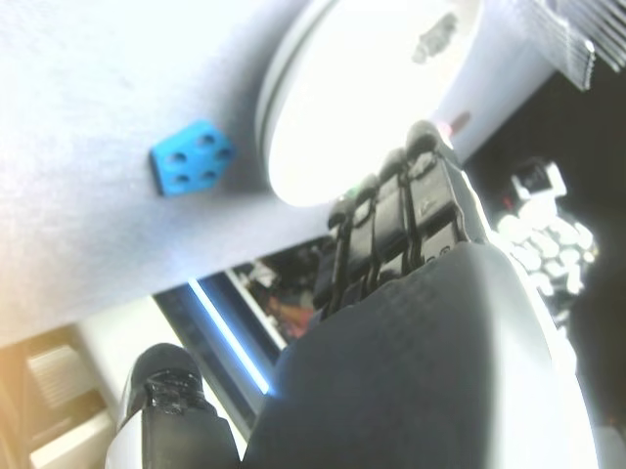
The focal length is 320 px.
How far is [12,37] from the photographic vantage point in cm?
9.3

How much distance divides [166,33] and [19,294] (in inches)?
6.70

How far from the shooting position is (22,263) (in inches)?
6.54

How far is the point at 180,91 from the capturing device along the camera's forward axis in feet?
0.492

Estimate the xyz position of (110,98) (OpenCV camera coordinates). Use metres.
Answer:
(-0.091, -0.062, 0.129)

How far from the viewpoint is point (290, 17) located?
15.7 cm

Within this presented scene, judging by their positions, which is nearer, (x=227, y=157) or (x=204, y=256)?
(x=227, y=157)

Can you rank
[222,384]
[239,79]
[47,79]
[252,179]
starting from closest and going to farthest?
[47,79] → [239,79] → [252,179] → [222,384]

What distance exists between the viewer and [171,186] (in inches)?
7.43

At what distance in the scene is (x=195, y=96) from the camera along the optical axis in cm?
15.7

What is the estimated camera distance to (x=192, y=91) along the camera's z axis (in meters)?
0.154

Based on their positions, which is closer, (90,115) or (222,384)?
(90,115)

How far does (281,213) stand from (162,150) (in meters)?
0.189

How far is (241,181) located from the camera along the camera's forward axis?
248 millimetres

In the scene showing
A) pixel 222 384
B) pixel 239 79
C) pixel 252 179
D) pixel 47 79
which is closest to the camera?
pixel 47 79

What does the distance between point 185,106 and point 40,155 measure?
0.064 meters

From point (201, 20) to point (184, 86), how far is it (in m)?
0.031

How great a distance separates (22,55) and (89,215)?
3.61 inches

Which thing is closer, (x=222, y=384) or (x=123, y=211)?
(x=123, y=211)

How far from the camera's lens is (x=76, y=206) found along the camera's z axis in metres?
0.162

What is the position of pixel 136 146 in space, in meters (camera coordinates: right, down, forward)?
(-0.097, -0.051, 0.157)

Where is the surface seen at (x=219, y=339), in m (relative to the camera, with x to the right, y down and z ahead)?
(-0.237, 0.184, 0.661)

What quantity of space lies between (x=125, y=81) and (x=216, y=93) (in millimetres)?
45
